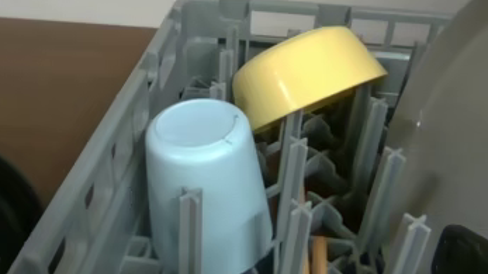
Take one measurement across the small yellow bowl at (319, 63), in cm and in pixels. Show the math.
Real size ≈ 5.2 cm
Opposite edges: (287, 41), (320, 106)
Apparent size = √((320 − 287)² + (106 − 41)²) = 73 px
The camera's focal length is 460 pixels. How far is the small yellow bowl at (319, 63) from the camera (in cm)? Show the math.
Distance = focal length × real size ÷ apparent size = 460 × 5.2 ÷ 73 = 32.8 cm
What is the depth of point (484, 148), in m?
0.264
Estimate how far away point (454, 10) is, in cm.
58.9
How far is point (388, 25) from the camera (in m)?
0.441
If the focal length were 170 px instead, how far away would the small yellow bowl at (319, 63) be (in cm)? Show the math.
Distance = focal length × real size ÷ apparent size = 170 × 5.2 ÷ 73 = 12.1 cm
